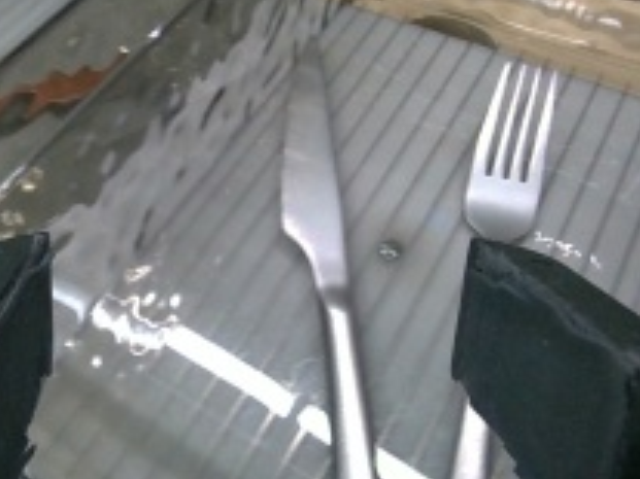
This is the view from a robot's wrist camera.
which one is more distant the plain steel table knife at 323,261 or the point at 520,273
plain steel table knife at 323,261
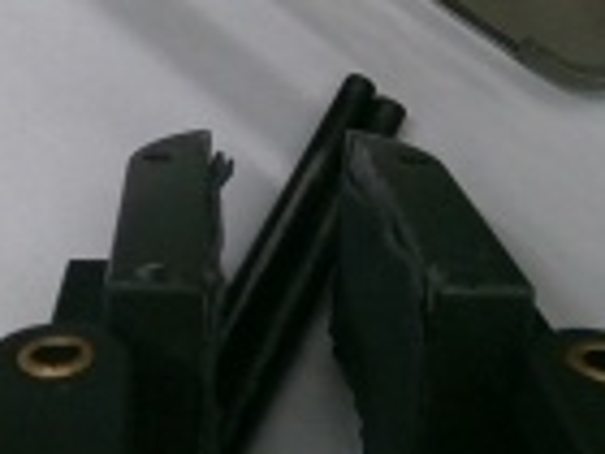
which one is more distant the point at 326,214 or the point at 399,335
point at 326,214
